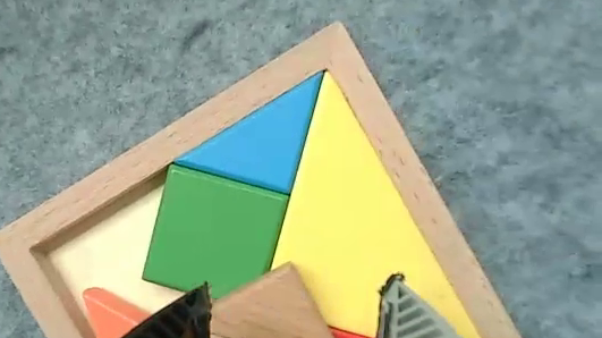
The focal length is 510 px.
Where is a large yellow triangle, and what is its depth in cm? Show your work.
Pixel: (353, 214)
Edges: (305, 281), (412, 220)
Span in the image = sqrt((412 - 305)^2 + (281 - 220)^2) = 123 px
True span ≈ 3.4 cm
Depth = focal length * true span / span in the image = 510 * 3.4 / 123 = 14.1 cm
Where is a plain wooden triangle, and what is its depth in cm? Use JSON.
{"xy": [280, 315], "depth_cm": 14.1}
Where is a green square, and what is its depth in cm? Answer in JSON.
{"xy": [215, 231], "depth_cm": 14.6}
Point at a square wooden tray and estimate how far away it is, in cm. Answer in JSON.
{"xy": [161, 149], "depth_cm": 14.7}
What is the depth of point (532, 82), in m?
0.142
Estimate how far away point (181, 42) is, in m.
0.153
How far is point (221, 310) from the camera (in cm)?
14.4
